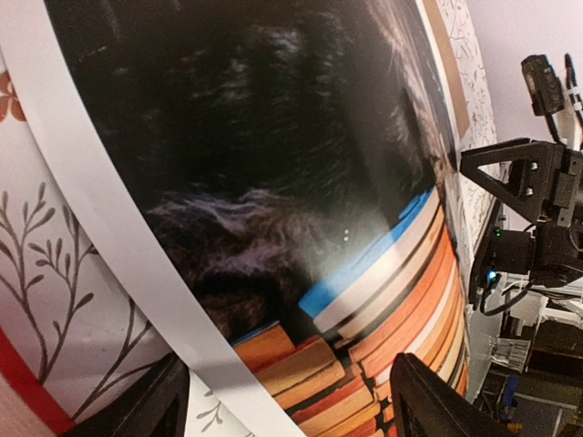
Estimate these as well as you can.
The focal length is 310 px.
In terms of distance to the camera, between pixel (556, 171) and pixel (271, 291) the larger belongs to pixel (556, 171).
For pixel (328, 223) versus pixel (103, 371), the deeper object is pixel (328, 223).
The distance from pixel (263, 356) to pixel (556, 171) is 25 cm.
